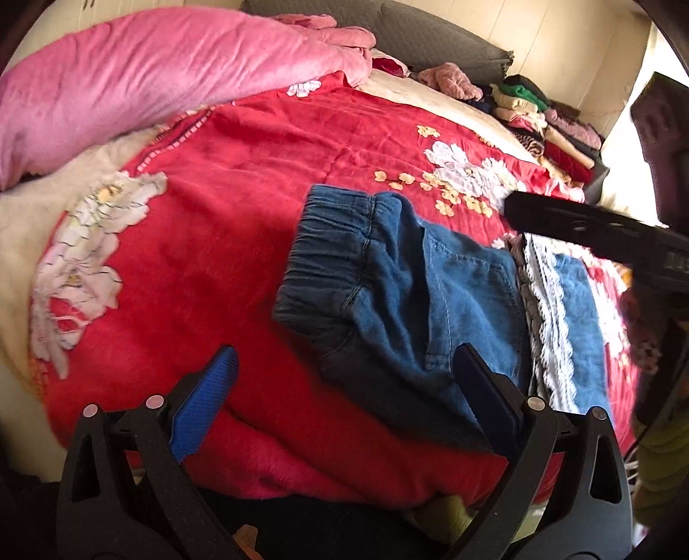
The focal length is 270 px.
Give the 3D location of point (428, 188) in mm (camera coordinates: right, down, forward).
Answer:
(96, -98, 280)

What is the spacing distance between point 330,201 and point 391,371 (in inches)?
3.58

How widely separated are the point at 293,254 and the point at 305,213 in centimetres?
2.3

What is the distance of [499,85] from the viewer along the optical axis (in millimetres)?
1370

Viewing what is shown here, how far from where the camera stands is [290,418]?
0.351 ft

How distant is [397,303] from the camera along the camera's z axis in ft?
0.402

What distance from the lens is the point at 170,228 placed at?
0.504ft

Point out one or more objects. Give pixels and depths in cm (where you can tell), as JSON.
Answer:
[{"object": "grey headboard", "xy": [430, 38]}, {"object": "red flowered blanket", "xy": [193, 258], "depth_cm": 14.6}]

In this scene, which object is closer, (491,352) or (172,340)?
(172,340)

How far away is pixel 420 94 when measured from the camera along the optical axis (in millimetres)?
923

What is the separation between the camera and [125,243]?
0.440 ft

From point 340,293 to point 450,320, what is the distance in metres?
0.062

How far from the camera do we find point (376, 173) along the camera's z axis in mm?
275

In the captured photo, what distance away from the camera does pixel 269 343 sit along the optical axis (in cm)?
13.0

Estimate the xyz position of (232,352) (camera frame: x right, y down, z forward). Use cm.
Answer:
(-4.7, 3.2, 10.1)

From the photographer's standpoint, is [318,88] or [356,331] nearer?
[356,331]

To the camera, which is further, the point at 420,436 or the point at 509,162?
the point at 509,162

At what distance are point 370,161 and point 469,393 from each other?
266 mm
